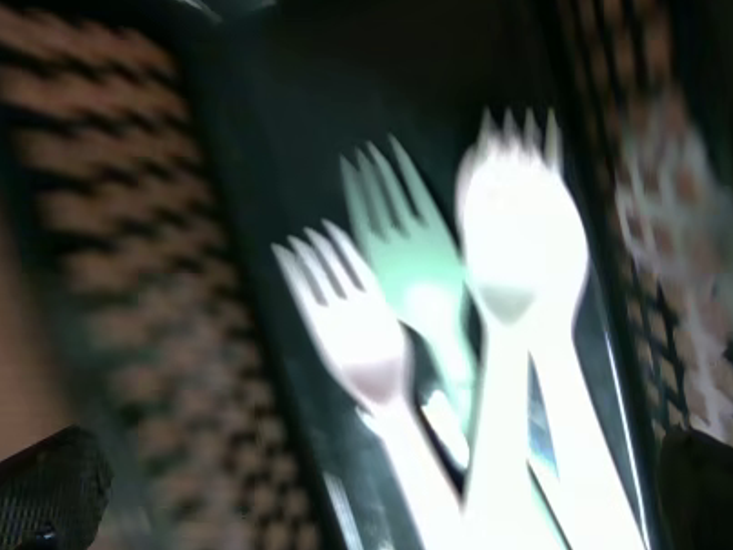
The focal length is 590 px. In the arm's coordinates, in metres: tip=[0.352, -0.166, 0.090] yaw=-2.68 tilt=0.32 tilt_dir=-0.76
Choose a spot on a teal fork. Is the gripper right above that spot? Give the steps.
Teal fork: at (404, 241)
Where the gripper would land: (405, 315)
Gap right in the picture ≈ -0.001 m
Gap up in the picture ≈ 0.024 m
Picture right, in the arm's axes = (cos(yaw), sin(yaw)) = (cos(-2.68), sin(-2.68)) = (-0.895, -0.445)
Picture up, in the arm's axes = (-sin(yaw), cos(yaw)) = (0.445, -0.895)
Move = gap right · picture right + gap up · picture up = -0.001 · (-0.895, -0.445) + 0.024 · (0.445, -0.895) = (0.012, -0.021) m
Goal = tip + move = (0.352, -0.166) + (0.012, -0.021) = (0.364, -0.187) m
Length of the move = √(0.012² + (-0.021)²) = 0.024 m
Lined up (within 0.02 m)? 0.024 ≥ 0.02, so no
